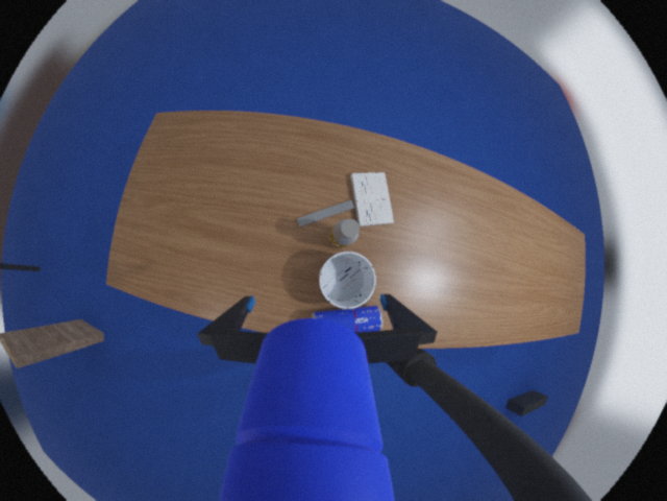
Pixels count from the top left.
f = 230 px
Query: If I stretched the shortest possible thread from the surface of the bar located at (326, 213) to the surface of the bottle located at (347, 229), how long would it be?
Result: Roughly 3 centimetres.
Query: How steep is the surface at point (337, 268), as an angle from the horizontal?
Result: Roughly 0 deg.
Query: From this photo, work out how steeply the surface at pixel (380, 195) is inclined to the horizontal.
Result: Roughly 0 deg.
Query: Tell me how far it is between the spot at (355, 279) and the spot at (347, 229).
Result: Roughly 14 centimetres.
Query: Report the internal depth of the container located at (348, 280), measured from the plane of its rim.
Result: Roughly 7 centimetres.
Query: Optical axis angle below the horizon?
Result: Roughly 81 deg.
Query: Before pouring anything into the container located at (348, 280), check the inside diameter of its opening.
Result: Roughly 10 centimetres.
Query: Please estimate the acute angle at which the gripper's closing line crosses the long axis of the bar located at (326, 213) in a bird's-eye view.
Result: Roughly 20 deg.
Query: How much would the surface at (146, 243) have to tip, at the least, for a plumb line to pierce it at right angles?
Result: Roughly 0 deg.
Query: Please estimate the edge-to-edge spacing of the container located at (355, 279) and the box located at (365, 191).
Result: Roughly 7 centimetres.
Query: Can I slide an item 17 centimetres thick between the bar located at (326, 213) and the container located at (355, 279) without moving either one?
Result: No.
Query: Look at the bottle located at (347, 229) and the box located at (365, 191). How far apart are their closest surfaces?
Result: Roughly 3 centimetres.
